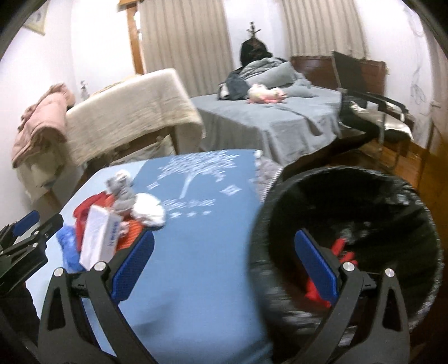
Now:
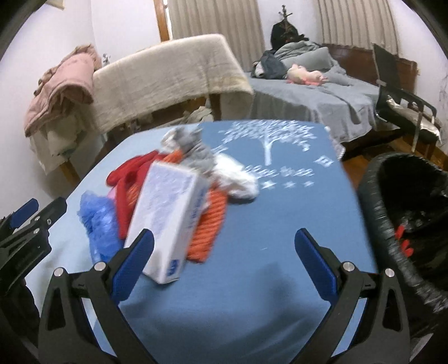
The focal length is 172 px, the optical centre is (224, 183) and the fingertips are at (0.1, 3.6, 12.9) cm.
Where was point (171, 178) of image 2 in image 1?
[98, 216]
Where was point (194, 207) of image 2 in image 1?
[111, 233]
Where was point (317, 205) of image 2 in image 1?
[208, 231]
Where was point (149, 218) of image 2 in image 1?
[90, 239]
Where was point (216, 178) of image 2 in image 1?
[134, 213]
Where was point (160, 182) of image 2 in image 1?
[94, 217]
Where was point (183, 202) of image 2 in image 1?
[102, 231]
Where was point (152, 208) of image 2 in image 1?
[91, 233]
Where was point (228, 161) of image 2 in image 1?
[146, 199]
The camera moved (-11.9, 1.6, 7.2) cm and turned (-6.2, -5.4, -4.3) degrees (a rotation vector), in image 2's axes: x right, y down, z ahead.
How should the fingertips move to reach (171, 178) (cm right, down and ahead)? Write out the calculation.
Same point in image 1: (98, 216)
Lens distortion: too large to triangulate
Estimated depth: about 14.4 cm
Right of the camera: about -4.6 cm
Down from the camera: about -0.4 cm
Offset = (right, down, depth) - fingertips = (-4.6, -0.4, 14.4) - (0.1, 3.6, 12.9) = (-4.7, -4.0, 1.5) cm
Would the fingertips close on that exact spot? no
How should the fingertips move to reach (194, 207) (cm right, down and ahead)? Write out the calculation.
Same point in image 1: (111, 233)
Lens distortion: too large to triangulate
Estimated depth: about 14.5 cm
Right of the camera = (x - centre x) * depth / focal length = (194 - 224) * 14.5 / 172 = -2.5 cm
Down from the camera = (y - centre y) * depth / focal length = (207 - 183) * 14.5 / 172 = 2.0 cm
Offset = (right, down, depth) - fingertips = (-2.5, 2.0, 14.5) - (0.1, 3.6, 12.9) = (-2.6, -1.6, 1.6) cm
Would the fingertips close on that exact spot? no
